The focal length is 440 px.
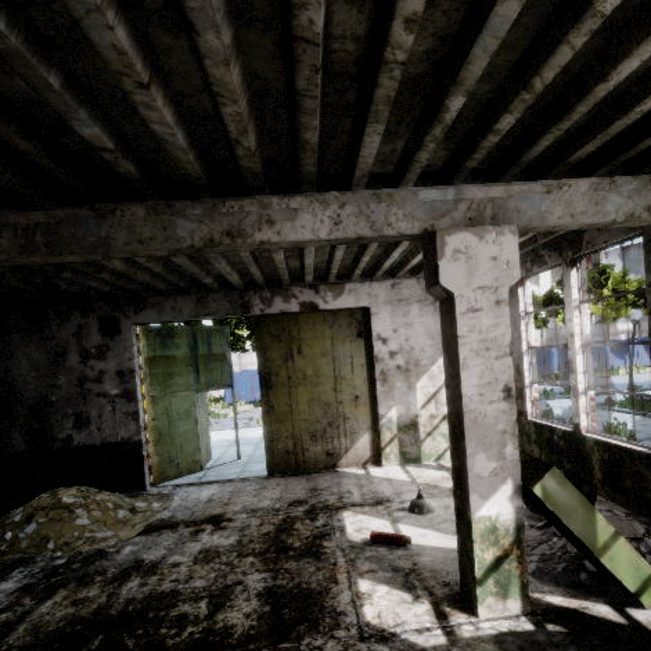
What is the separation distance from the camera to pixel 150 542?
23.0ft

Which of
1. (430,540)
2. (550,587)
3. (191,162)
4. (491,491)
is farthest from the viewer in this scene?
(430,540)

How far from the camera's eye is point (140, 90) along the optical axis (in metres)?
2.94

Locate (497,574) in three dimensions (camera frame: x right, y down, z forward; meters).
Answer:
(1.75, 2.52, 4.20)

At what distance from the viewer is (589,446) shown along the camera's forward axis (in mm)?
7429

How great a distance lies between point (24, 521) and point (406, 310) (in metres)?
8.63

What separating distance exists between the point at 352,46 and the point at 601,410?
17.4 m

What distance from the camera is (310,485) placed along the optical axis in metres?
9.40

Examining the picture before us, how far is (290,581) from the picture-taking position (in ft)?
17.4

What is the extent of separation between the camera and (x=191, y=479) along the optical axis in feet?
36.8

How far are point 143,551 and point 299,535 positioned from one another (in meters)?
2.41

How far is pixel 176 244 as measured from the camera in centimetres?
446

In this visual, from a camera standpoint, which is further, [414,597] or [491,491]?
[414,597]

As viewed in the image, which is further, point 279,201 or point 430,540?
point 430,540

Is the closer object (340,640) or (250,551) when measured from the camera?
(340,640)

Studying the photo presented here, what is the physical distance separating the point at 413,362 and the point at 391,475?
2745 mm

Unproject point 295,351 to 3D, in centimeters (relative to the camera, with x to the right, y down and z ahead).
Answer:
(-71, 66, 1081)

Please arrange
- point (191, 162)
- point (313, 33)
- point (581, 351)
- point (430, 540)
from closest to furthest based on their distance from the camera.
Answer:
point (313, 33) < point (191, 162) < point (430, 540) < point (581, 351)

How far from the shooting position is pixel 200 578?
5618mm

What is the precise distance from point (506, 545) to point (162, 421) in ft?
29.0

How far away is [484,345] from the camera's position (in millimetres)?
4371

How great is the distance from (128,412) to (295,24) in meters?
9.64

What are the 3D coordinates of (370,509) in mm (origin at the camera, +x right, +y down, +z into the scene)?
(809, 3287, 7605)
